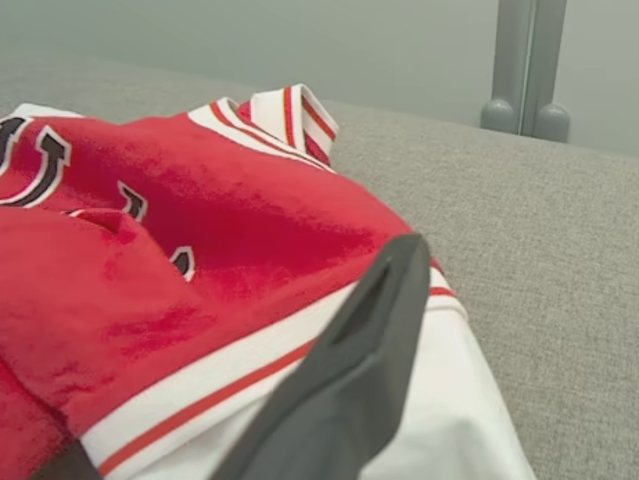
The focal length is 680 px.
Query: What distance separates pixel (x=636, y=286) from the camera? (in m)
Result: Pixel (x=636, y=286) sits about 0.286 meters away.
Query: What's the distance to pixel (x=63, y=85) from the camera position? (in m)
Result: 0.481 meters or so.
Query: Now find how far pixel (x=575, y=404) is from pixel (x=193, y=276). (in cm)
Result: It's about 14.4 centimeters.
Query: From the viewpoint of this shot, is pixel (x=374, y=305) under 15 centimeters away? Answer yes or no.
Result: Yes.
